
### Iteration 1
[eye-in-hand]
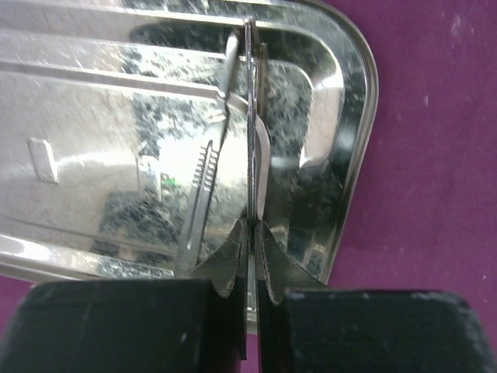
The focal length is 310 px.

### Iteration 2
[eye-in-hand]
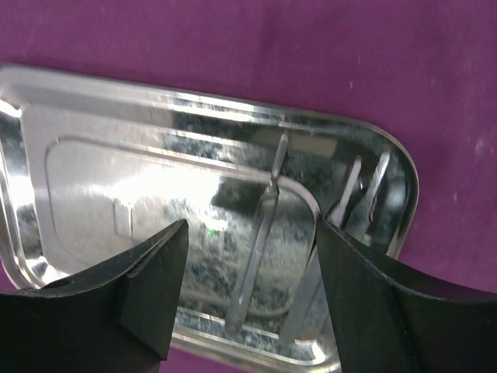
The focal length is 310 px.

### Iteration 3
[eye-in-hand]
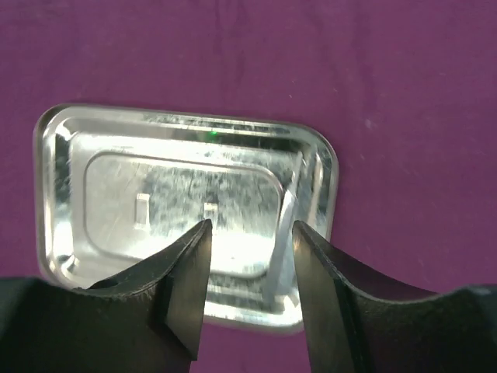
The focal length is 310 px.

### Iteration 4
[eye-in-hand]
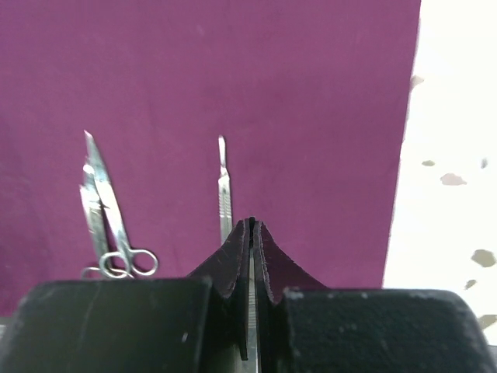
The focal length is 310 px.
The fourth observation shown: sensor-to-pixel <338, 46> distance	7.5 inches
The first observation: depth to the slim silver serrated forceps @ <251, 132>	5.0 inches
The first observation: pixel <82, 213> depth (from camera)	6.6 inches
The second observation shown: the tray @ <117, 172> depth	6.9 inches
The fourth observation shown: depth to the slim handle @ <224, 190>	9.5 inches
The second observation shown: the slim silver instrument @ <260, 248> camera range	6.7 inches
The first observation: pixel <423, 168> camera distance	4.8 inches
